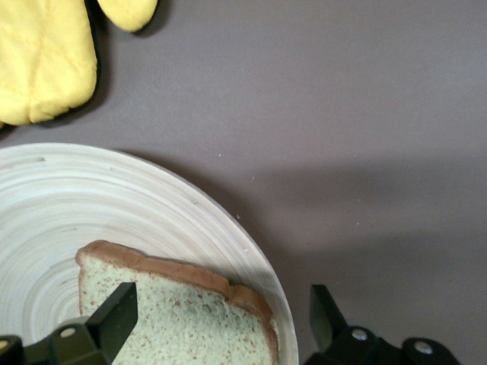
In order to align with the plate seen at x=70, y=195, should the arm translate left or right?
Answer: Left
Is the bread seen at x=198, y=319 leftward or rightward of the gripper?
Answer: Left
Using the camera on my hand, how far up or down is the plate seen at x=70, y=195 from where I point? Roughly is fine. Write numbers in words.
Answer: Forty-seven millimetres up
